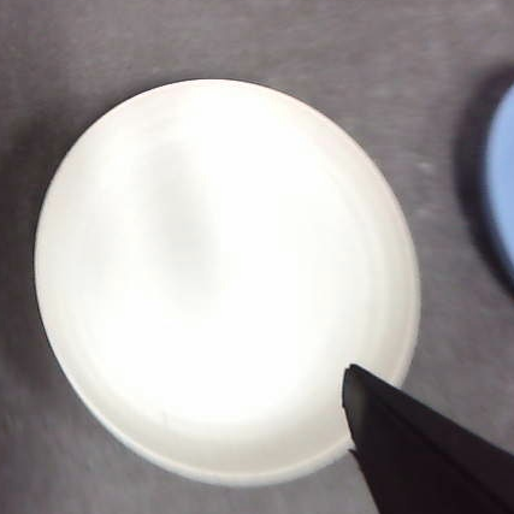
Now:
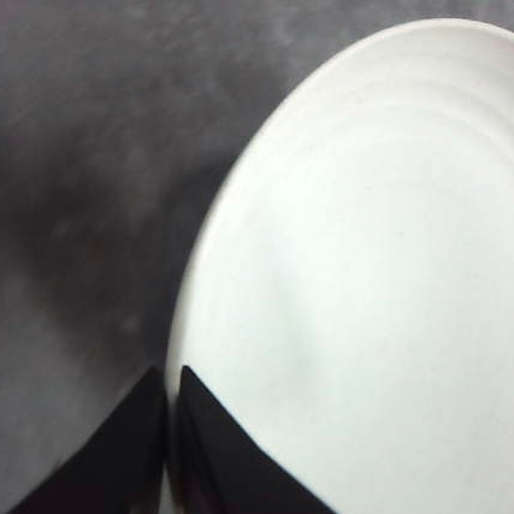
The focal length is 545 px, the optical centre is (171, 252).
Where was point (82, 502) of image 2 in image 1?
on the gripper
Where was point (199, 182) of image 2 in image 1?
[488, 77]
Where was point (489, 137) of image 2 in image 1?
out of view
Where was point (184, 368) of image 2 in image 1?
on the gripper
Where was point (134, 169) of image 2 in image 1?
[439, 58]
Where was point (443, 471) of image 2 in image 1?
out of view
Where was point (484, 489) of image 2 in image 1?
out of view
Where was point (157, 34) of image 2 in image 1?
out of view
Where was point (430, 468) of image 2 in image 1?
out of view
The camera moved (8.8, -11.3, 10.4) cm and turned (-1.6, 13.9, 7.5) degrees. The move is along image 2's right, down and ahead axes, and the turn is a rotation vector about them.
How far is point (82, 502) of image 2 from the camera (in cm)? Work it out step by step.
In image 1: it moves with the camera, so can't triangulate
Estimated depth ≈ 7.3 cm
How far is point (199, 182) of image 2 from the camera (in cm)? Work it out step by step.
In image 1: (488, 77)
Lens distortion: small
Corrected for the turn = (488, 77) rotated by (1.6, -13.9, -7.5) degrees = (309, 49)
Shift in y = 49 - 182 = -133 px
Pixels from centre = 49 - 252 = -203 px
Depth = (focal length · move down - pixels from centre · move ahead) / shift = (545 · (-11.3) - (-203) · 10.4) / (-133) = (-6158.5 - (-2111.2)) / (-133) = -4047.3 / (-133) = 30.4 cm
